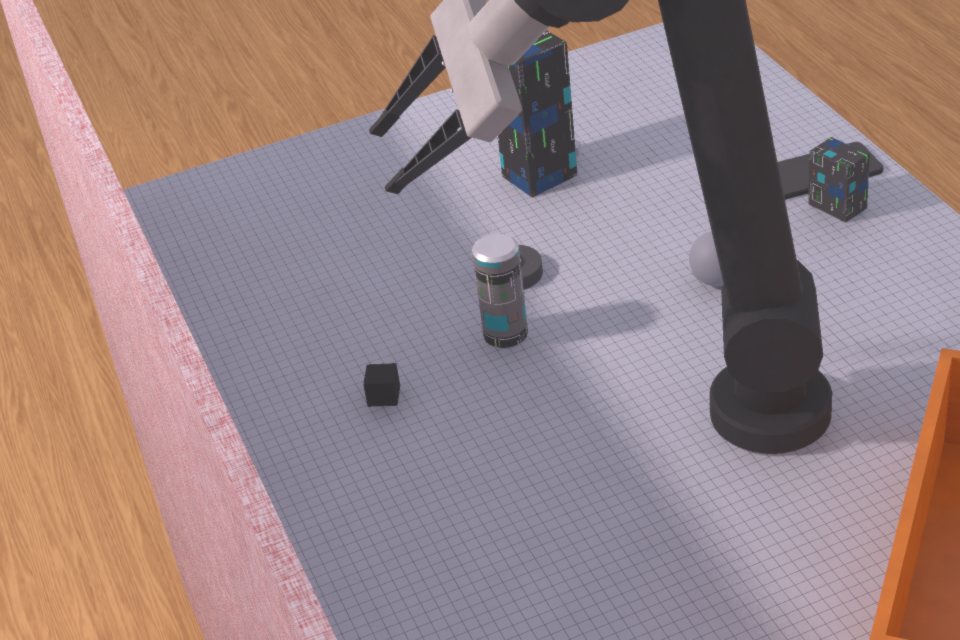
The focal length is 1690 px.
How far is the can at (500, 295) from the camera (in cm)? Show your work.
Actual span ≈ 14.0 cm
Edges: (493, 234), (507, 348)
Apparent span = sqrt((507 - 493)^2 + (348 - 234)^2) = 115 px
Distance from the camera = focal length * actual span / apparent span = 1690 * 14.0 / 115 = 205.7 cm
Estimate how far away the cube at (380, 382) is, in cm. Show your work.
Actual span ≈ 4.6 cm
Edges: (380, 364), (382, 405)
Apparent span = sqrt((382 - 380)^2 + (405 - 364)^2) = 41 px
Distance from the camera = focal length * actual span / apparent span = 1690 * 4.6 / 41 = 189.6 cm
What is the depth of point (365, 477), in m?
1.829
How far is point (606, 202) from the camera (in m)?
2.184
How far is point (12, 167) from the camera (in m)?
3.869
